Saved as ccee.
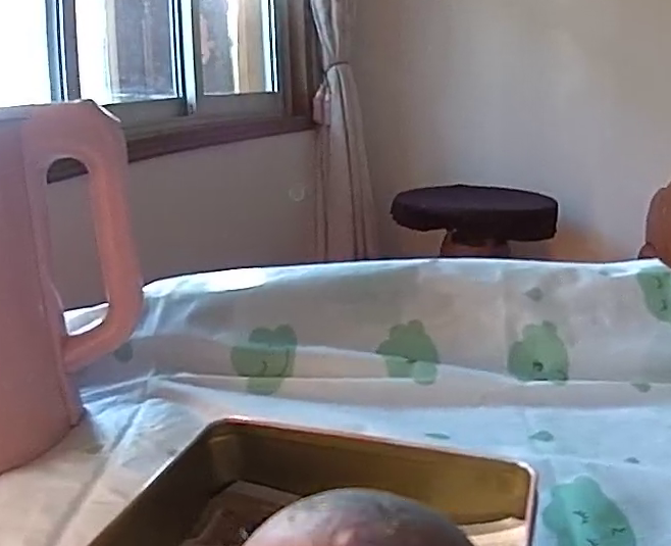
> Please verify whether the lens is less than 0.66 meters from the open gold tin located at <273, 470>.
yep
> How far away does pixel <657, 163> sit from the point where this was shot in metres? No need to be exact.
2.2
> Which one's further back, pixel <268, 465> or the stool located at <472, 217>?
stool located at <472, 217>
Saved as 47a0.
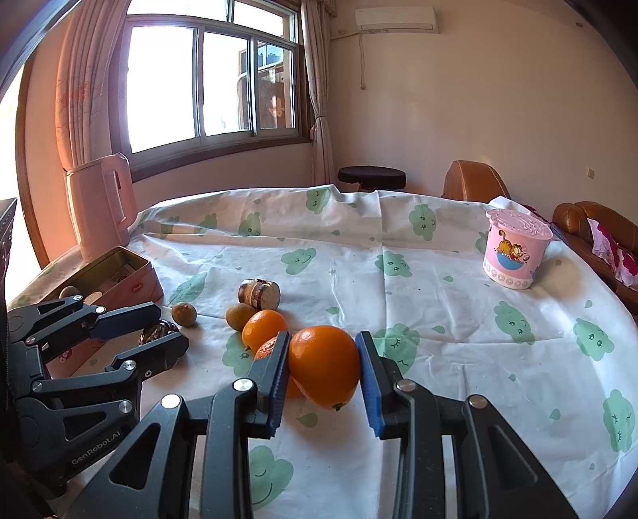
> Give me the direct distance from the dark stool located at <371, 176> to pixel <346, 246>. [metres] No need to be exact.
1.7
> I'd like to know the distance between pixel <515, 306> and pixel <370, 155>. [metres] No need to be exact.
2.4
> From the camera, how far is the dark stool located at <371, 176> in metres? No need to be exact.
1.8
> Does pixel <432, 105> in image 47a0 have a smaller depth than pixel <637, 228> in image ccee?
yep
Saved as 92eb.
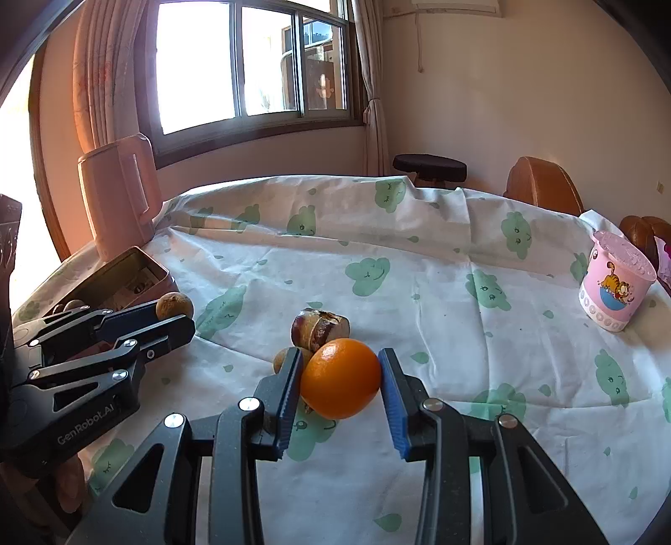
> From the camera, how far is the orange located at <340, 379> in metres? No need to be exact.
0.1
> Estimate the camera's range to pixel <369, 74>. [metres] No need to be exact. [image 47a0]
1.8
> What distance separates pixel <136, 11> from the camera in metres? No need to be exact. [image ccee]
1.6
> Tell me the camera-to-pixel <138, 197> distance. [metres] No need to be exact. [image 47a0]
1.0
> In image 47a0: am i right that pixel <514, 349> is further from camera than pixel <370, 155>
nope
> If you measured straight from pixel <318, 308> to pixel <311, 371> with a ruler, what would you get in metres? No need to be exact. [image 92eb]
0.1
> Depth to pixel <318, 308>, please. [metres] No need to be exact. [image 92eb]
0.2
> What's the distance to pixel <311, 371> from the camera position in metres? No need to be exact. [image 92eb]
0.1
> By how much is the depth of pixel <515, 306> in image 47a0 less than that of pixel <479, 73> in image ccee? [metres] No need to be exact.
2.2
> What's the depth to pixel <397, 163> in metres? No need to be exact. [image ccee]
2.6
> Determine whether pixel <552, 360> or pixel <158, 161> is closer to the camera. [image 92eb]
pixel <552, 360>
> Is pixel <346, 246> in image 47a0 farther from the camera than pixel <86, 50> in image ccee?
nope
